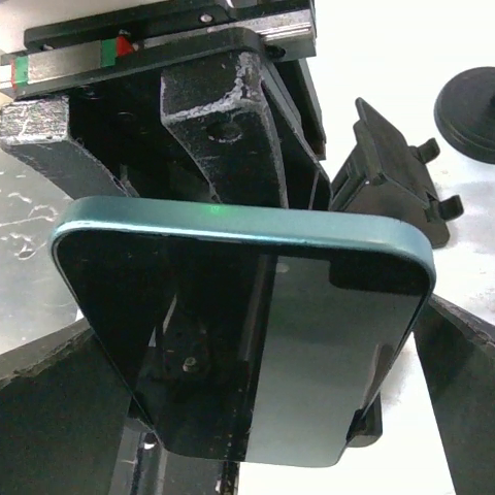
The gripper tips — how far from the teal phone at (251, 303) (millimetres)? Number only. 56
